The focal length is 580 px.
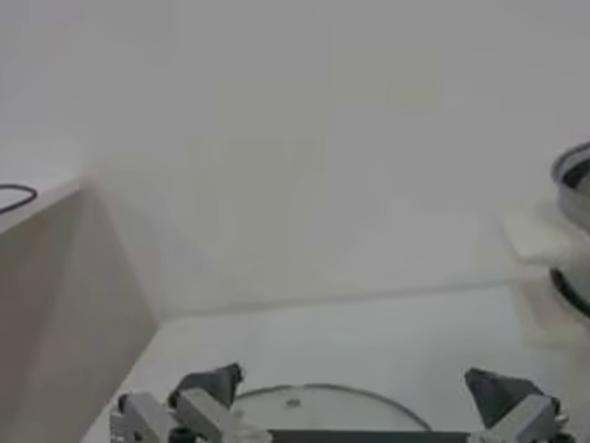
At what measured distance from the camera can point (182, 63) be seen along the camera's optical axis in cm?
71.2

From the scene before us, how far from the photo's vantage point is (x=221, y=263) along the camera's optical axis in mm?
766

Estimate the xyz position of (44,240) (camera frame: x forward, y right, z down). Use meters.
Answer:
(0.792, -0.333, 0.026)

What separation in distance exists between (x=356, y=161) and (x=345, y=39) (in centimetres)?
14.4

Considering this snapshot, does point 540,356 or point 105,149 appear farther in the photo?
point 105,149

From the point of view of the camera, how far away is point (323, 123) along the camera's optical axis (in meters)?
0.706

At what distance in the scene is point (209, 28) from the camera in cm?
69.8

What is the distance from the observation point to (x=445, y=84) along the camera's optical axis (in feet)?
2.216

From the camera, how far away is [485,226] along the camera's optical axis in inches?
27.86

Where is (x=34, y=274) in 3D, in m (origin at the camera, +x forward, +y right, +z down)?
(0.806, -0.354, 0.072)

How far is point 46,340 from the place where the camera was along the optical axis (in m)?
0.828

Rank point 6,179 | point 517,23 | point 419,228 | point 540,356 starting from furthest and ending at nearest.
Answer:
1. point 6,179
2. point 419,228
3. point 517,23
4. point 540,356

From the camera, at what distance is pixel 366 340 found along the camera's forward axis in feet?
2.119

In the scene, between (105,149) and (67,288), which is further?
(67,288)

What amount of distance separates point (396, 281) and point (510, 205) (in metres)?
0.170

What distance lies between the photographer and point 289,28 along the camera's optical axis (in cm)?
68.5

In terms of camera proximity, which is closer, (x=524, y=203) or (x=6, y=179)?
(x=524, y=203)

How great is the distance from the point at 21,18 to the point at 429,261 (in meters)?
0.583

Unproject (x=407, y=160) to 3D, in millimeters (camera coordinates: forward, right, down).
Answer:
(702, 138, -74)

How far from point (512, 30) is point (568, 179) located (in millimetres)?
317

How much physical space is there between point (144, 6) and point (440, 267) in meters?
0.479

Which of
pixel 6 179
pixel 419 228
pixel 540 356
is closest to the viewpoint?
pixel 540 356

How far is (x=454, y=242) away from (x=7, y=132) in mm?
586
